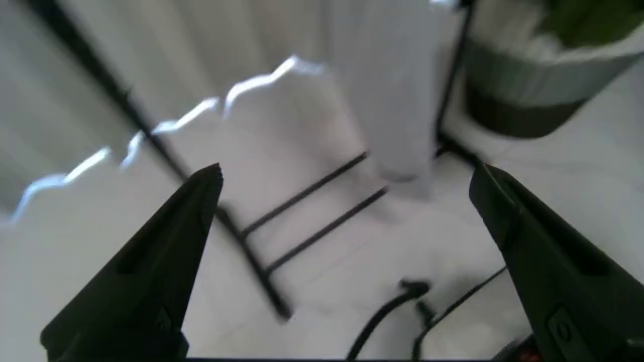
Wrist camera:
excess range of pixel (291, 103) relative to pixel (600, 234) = 16.4 in
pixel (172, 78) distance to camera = 45.2 in
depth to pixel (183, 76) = 46.0 in
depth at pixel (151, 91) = 44.8 in
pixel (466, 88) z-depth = 41.5 in
